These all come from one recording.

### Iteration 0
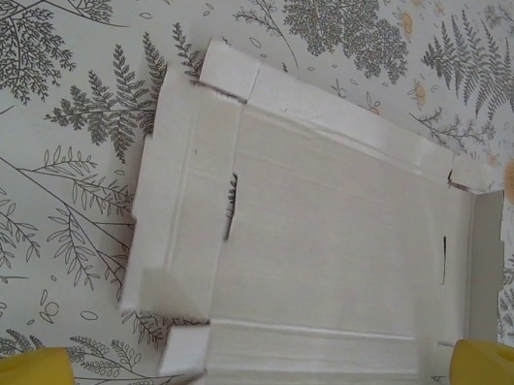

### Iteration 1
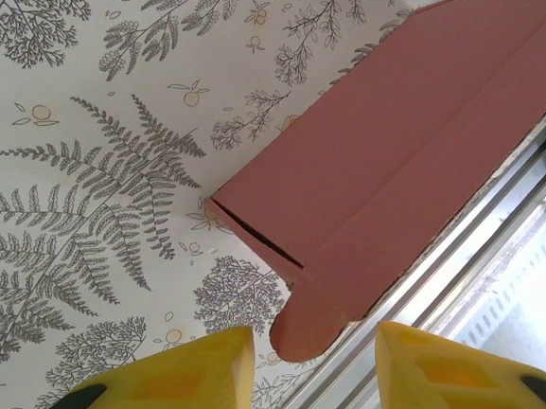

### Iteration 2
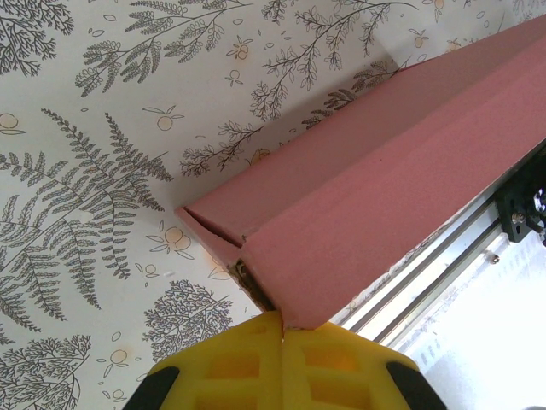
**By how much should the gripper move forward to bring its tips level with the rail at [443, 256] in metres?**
For the fingertips to be even with the rail at [443, 256], the arm must advance 0.201 m.

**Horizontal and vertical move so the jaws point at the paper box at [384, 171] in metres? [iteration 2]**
The end effector points straight at the paper box at [384, 171] after shifting 0.032 m to the right and 0.037 m up.

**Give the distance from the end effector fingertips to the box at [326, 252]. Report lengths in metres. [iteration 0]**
From the fingertips, the distance to the box at [326, 252] comes to 0.165 m.

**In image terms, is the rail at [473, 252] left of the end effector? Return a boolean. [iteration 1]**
False

